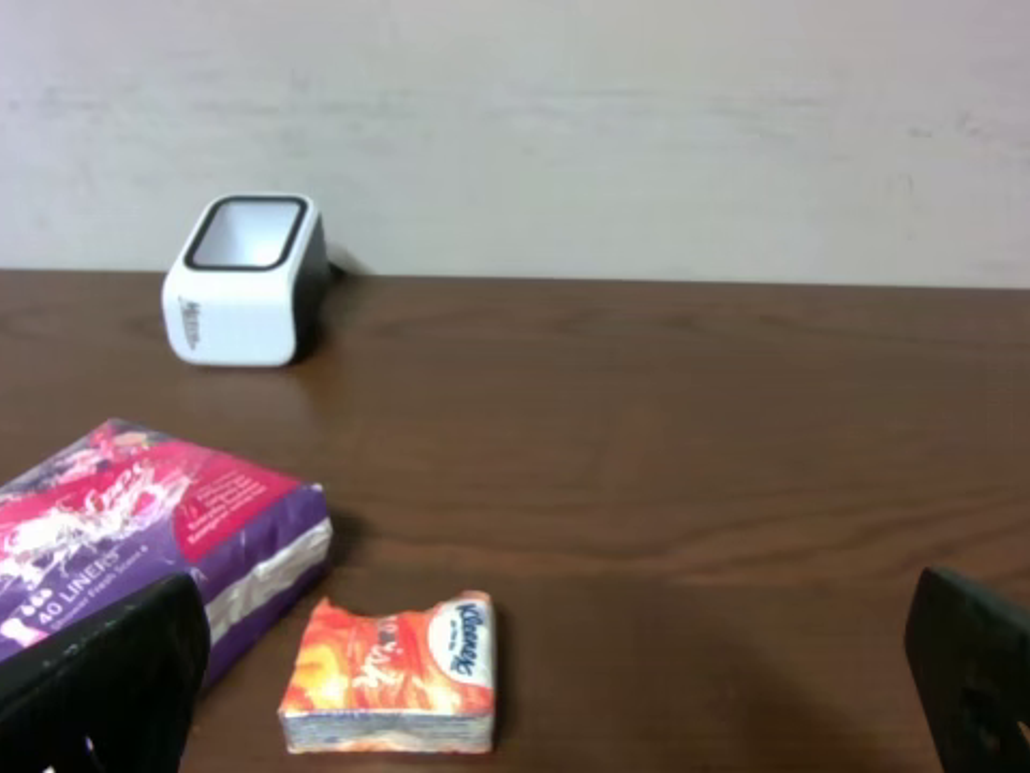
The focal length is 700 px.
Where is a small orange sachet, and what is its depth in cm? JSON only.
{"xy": [393, 688], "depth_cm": 23.3}
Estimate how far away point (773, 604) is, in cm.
30.1
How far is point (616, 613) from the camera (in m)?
0.296
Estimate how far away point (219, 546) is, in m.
0.251
